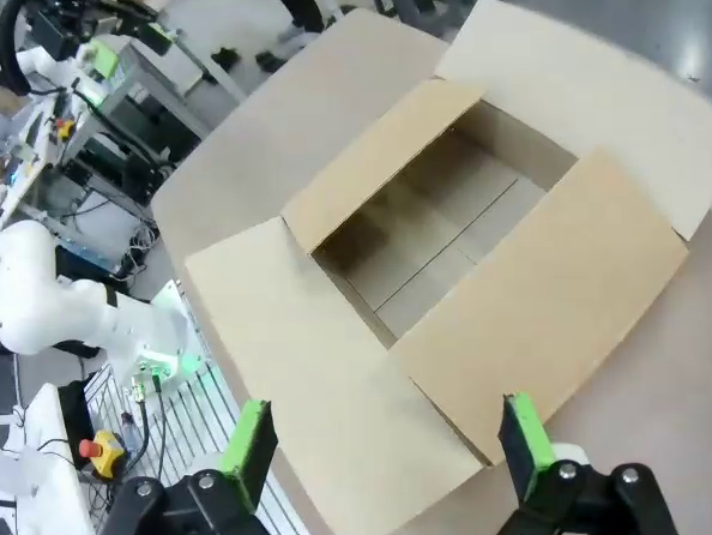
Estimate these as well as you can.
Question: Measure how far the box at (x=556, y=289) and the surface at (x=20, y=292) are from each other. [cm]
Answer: Straight-line distance, the box at (x=556, y=289) to the surface at (x=20, y=292): 65.8 cm.

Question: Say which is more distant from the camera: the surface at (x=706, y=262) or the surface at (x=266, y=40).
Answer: Seen from the camera, of the surface at (x=706, y=262) and the surface at (x=266, y=40) the further one is the surface at (x=266, y=40).

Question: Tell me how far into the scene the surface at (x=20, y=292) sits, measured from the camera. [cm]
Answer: The distance between the lens and the surface at (x=20, y=292) is 48.9 cm.

